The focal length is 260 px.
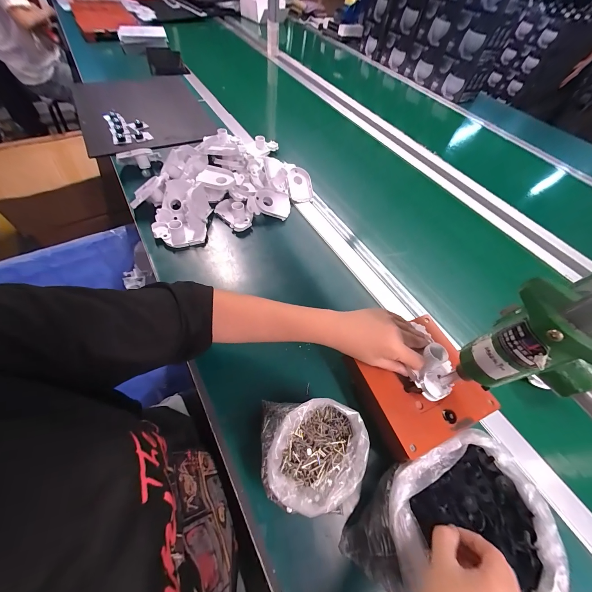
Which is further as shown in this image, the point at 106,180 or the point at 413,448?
the point at 106,180

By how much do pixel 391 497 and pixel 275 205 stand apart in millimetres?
560

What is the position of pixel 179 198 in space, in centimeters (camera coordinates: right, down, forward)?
(-24.4, -20.3, 53.3)

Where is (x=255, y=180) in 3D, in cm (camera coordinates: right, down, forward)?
(-10.1, -28.8, 63.5)

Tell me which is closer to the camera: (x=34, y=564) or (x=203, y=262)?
(x=34, y=564)

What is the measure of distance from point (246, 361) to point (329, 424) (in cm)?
16.3

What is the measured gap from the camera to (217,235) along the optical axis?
559mm

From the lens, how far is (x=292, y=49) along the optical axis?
176.5 cm

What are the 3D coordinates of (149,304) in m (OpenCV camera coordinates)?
(-0.165, 0.009, 0.288)

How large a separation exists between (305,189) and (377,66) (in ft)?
3.415

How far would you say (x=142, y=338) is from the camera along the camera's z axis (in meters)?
0.274

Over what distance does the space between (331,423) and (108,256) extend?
0.752m

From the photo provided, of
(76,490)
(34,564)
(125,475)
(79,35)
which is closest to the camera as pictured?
(34,564)

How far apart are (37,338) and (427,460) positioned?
1.306ft

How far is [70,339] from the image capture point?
211 millimetres

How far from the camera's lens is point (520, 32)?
4.700ft

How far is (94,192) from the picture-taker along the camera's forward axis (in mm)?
1118

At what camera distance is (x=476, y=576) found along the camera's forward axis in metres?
0.213

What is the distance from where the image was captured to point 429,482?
0.292 metres

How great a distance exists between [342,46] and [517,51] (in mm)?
1045

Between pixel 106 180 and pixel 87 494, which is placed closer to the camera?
pixel 87 494

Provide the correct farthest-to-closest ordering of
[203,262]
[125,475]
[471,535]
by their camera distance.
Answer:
[203,262], [471,535], [125,475]

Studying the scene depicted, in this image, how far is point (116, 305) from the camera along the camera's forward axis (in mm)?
257
